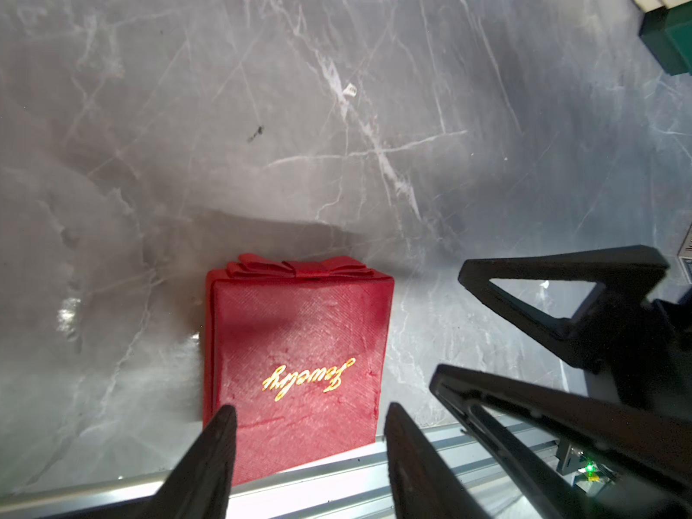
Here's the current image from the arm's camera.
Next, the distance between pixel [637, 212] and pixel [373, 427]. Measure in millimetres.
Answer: 383 millimetres.
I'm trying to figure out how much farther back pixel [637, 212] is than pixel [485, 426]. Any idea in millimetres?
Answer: 237 millimetres.
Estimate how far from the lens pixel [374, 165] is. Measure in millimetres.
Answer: 168 millimetres.
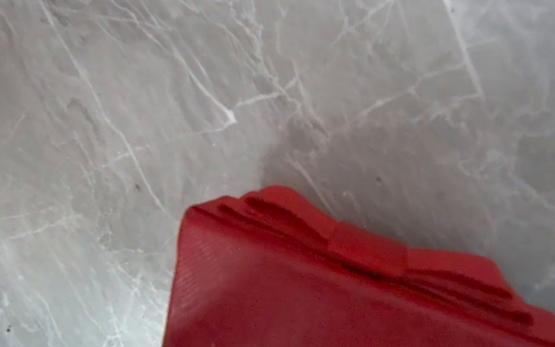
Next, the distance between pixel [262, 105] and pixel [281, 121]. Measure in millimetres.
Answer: 7 millimetres.
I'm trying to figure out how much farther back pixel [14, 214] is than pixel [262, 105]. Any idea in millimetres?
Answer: 34 millimetres.
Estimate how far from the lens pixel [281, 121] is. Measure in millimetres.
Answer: 114 millimetres.
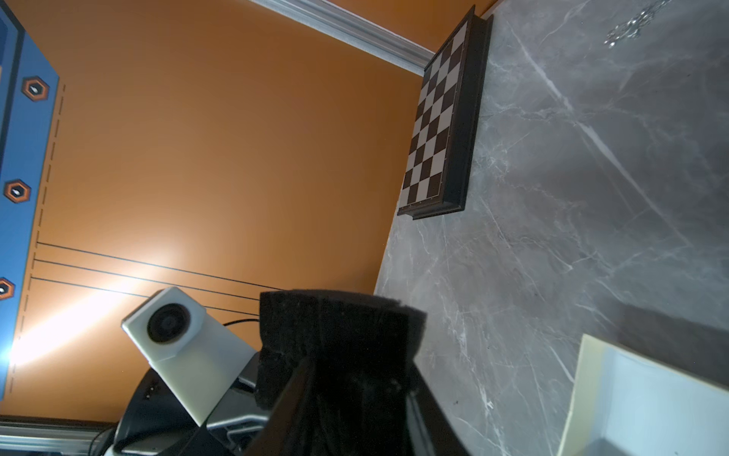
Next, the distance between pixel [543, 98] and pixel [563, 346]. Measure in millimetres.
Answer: 243 millimetres.
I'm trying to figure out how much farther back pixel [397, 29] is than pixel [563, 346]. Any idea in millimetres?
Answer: 389 millimetres.
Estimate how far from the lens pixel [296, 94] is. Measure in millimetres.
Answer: 617 millimetres.
